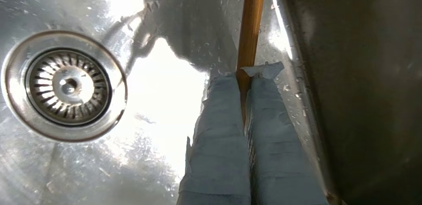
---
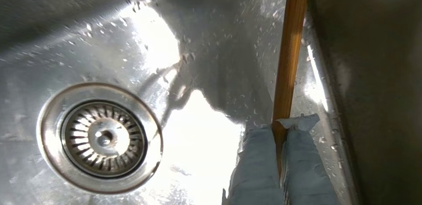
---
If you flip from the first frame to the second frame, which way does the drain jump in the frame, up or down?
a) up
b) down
b)

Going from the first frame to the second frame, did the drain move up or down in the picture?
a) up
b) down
b)

